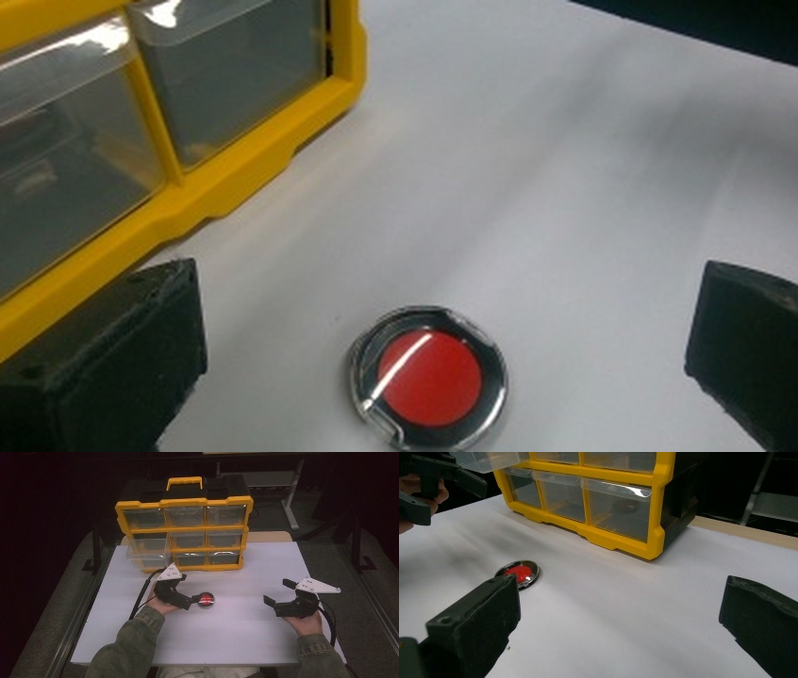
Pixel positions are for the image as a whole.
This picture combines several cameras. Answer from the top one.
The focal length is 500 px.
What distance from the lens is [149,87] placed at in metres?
0.197

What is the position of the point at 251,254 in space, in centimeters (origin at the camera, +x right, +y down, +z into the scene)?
(-7.1, 1.4, 24.1)

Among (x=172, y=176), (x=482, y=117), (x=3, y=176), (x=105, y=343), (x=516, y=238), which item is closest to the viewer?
(x=105, y=343)

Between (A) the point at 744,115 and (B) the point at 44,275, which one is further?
(A) the point at 744,115

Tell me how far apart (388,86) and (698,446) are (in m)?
0.274

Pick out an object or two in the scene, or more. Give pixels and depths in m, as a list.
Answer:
- disc (427, 378): 0.192 m

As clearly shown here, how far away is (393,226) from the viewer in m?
0.259

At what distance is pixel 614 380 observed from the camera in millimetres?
207

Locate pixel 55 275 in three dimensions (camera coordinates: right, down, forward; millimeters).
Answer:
(-137, 20, 197)

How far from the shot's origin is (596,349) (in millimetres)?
216

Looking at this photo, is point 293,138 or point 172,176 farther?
point 293,138

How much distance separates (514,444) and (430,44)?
0.305 metres

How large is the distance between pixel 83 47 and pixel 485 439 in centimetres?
19.7

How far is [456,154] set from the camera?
303 millimetres

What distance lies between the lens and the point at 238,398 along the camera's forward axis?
0.192m

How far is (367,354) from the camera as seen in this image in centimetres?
19.7

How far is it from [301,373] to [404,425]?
49 mm

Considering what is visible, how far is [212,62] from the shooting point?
8.84 inches
